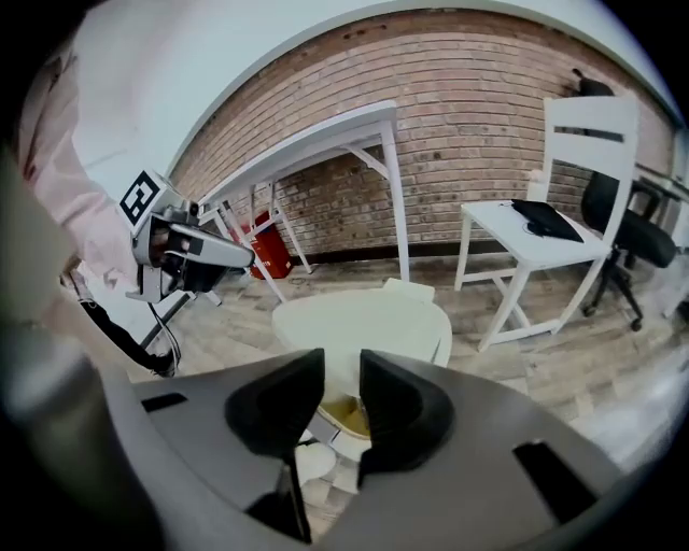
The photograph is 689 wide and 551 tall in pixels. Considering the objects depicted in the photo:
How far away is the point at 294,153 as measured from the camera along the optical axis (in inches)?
15.92

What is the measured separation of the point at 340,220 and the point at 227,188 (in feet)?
2.26

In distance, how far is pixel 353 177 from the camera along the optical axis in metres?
0.85

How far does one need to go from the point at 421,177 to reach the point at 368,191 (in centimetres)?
30.3

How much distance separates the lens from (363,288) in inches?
37.17

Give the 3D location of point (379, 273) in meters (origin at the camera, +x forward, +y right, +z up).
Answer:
(1.011, 0.209, -0.008)

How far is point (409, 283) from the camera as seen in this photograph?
33.7cm

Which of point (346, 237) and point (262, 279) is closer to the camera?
point (346, 237)

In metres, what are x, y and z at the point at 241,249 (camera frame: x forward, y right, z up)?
(0.173, -0.125, 0.028)

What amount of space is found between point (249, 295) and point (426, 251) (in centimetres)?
140.8

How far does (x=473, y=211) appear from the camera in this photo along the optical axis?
1.454 ft

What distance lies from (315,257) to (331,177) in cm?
62.9

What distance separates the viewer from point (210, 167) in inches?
39.45

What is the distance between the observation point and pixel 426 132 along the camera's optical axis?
0.60 metres

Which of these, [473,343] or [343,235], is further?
[343,235]

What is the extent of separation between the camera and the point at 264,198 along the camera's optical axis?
1.09m

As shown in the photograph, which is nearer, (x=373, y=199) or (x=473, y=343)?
(x=473, y=343)
